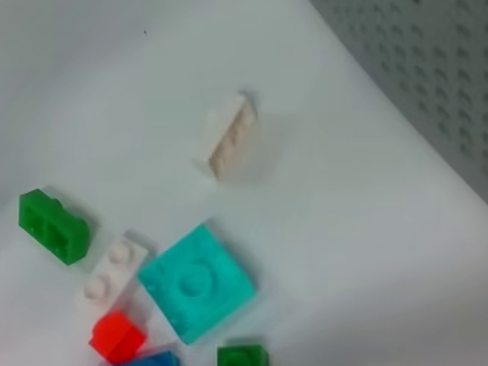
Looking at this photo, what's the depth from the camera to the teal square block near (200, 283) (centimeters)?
31.2
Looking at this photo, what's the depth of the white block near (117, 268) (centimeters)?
32.5
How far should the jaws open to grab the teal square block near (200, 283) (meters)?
0.033
